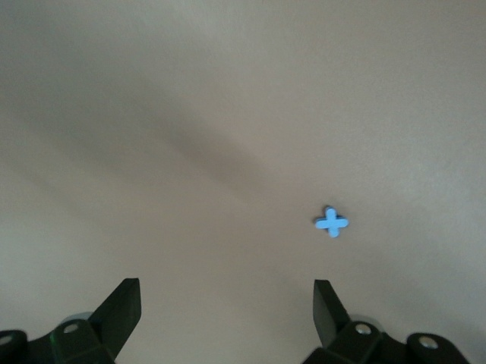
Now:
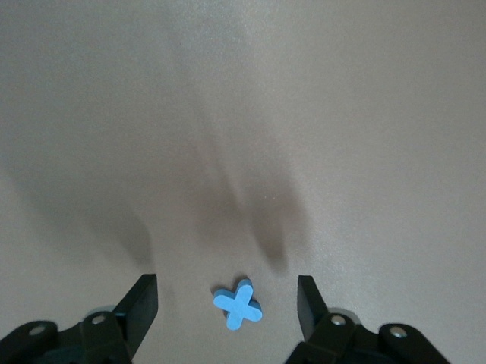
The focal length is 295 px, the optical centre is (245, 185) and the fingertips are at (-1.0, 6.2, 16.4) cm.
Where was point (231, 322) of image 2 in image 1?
[332, 233]
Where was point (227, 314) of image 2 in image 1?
[328, 230]
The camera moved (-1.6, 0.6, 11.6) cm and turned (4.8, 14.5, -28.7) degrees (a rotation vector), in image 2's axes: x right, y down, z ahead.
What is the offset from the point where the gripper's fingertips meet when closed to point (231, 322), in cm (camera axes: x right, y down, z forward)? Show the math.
In image 1: (332, 233)
Lens distortion: small
Without the rotation = (332, 233) rotated by (-4.8, -14.5, 28.7) degrees = (220, 274)
Disparity in y = 274 - 322 = -48 px
Pixels from centre = 274 - 185 = 89 px
Depth = (focal length * move down - pixels from centre * move ahead) / disparity = (295 * 0.6 - 89 * 11.6) / (-48) = (177 - 1032.4) / (-48) = -855.4 / (-48) = 17.8 cm
Right of the camera = (x - centre x) * depth / focal length = (231 - 245) * 17.8 / 295 = -0.8 cm
Down from the camera = (y - centre y) * depth / focal length = (322 - 185) * 17.8 / 295 = 8.3 cm
Offset = (right, down, depth) - fingertips = (-0.8, 8.3, 17.8) - (-1.0, 6.2, 16.4) = (0.2, 2.1, 1.4) cm
Is that point where the fingertips would close? no
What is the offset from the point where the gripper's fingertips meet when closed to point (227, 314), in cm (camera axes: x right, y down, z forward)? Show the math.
In image 1: (328, 230)
Lens distortion: small
Without the rotation = (328, 230) rotated by (-4.8, -14.5, 28.7) degrees = (218, 269)
Disparity in y = 269 - 314 = -45 px
Pixels from centre = 269 - 185 = 84 px
Depth = (focal length * move down - pixels from centre * move ahead) / disparity = (295 * 0.6 - 84 * 11.6) / (-45) = (177 - 974.4) / (-45) = -797.4 / (-45) = 17.7 cm
Right of the camera = (x - centre x) * depth / focal length = (227 - 245) * 17.7 / 295 = -1.1 cm
Down from the camera = (y - centre y) * depth / focal length = (314 - 185) * 17.7 / 295 = 7.7 cm
Offset = (right, down, depth) - fingertips = (-1.1, 7.7, 17.7) - (-1.0, 6.2, 16.4) = (-0.1, 1.5, 1.3) cm
Is that point where the fingertips would close? maybe
